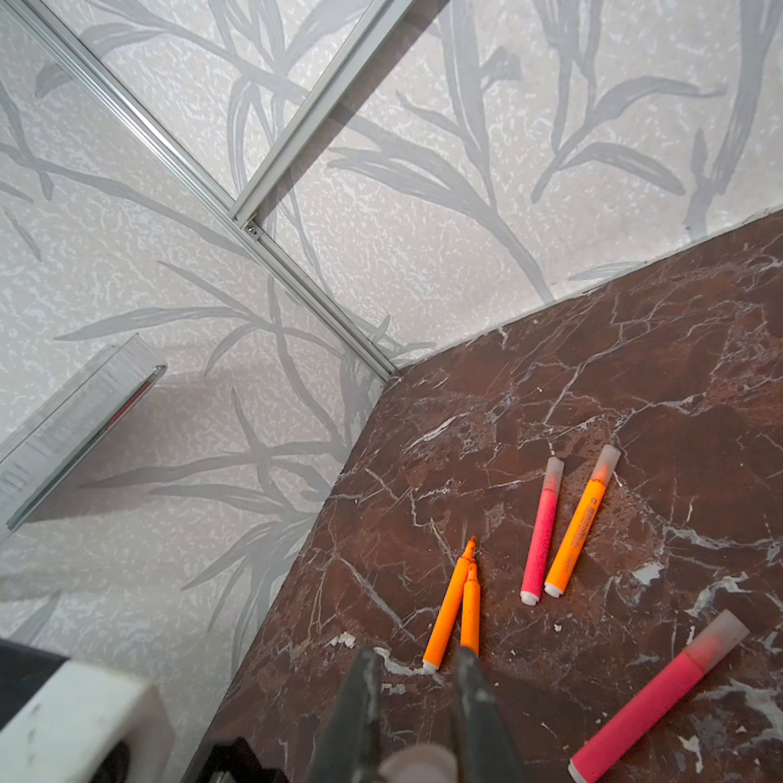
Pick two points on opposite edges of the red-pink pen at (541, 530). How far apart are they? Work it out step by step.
True span ≈ 13.4 cm
Opposite edges: (528, 604), (556, 457)
Span in the image = √((556 − 528)² + (604 − 457)²) = 150 px
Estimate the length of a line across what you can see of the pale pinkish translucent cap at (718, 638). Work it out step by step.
True span ≈ 3.5 cm
Opposite edges: (694, 662), (738, 619)
Span in the image = √((738 − 694)² + (662 − 619)²) = 62 px
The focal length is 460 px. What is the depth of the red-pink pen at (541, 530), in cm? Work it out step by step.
Distance from the camera = focal length × true span / span in the image = 460 × 13.4 / 150 = 41.1 cm
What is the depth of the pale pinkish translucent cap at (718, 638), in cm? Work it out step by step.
Distance from the camera = focal length × true span / span in the image = 460 × 3.5 / 62 = 26.0 cm
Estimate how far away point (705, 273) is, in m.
0.472
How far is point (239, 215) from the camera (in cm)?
78.1
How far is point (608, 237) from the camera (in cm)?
58.7
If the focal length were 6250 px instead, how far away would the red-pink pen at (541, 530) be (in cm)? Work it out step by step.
Distance from the camera = focal length × true span / span in the image = 6250 × 13.4 / 150 = 558.3 cm
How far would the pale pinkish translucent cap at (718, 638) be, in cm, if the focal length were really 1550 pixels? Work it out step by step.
Distance from the camera = focal length × true span / span in the image = 1550 × 3.5 / 62 = 87.5 cm
